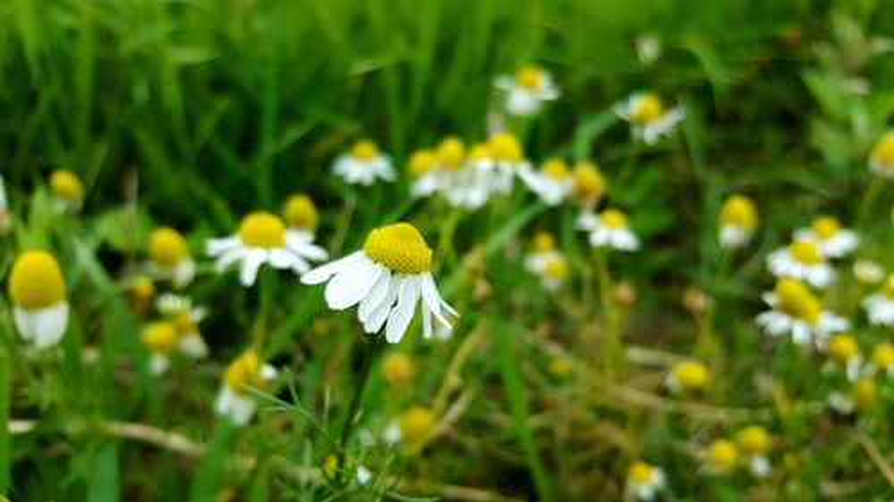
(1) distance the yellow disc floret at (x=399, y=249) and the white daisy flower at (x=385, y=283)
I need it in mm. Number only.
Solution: 4
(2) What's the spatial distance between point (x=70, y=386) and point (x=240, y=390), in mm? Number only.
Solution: 31
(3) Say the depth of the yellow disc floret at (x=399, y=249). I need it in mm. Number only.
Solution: 194
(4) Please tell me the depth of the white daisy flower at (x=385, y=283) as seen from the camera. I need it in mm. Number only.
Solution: 194
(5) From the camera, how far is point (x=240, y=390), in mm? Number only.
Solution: 242
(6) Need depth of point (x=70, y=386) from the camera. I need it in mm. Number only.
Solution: 254
